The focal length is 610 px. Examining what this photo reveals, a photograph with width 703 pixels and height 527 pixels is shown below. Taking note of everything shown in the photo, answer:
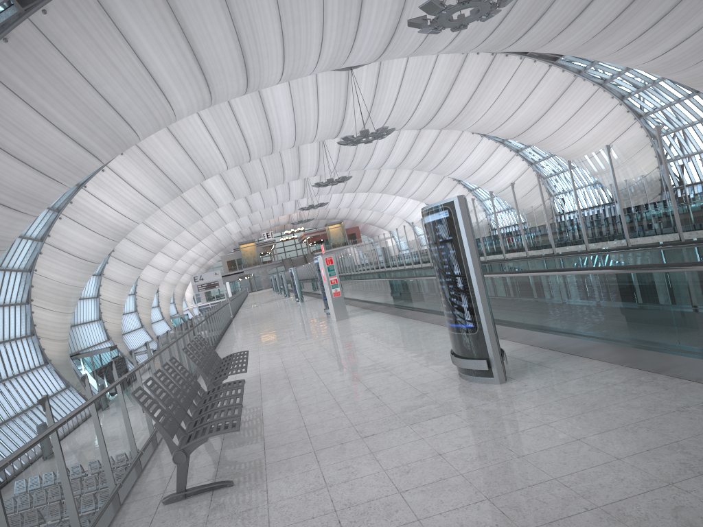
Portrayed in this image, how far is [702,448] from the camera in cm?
348

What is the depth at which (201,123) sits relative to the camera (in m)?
40.9

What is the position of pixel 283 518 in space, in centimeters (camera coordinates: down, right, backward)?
(161, -43, -384)

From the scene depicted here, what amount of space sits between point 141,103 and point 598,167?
23.4m

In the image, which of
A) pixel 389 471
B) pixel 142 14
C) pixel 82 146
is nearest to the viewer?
pixel 389 471

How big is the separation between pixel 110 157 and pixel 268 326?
1566 cm

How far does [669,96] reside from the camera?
1691 inches

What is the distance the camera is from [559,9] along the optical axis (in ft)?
98.8

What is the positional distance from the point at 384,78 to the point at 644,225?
124 feet

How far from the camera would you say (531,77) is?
45025mm

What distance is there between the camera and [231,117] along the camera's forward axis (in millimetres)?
41570

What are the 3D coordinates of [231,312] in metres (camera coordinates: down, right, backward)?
(2.56, -6.26, -31.79)

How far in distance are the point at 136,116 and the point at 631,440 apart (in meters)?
27.6

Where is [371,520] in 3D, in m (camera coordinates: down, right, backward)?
(1.48, 0.12, -3.52)

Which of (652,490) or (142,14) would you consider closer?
(652,490)

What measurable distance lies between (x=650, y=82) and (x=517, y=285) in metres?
41.8

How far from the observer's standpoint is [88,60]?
23385mm

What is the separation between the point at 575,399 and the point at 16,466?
3.97 m

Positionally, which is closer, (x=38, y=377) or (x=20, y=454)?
(x=20, y=454)

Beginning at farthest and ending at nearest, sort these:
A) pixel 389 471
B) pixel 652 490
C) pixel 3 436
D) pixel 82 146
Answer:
pixel 82 146, pixel 389 471, pixel 3 436, pixel 652 490

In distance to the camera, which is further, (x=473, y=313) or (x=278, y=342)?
(x=278, y=342)

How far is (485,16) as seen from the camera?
2248 centimetres

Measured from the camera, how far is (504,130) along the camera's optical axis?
51.4 m
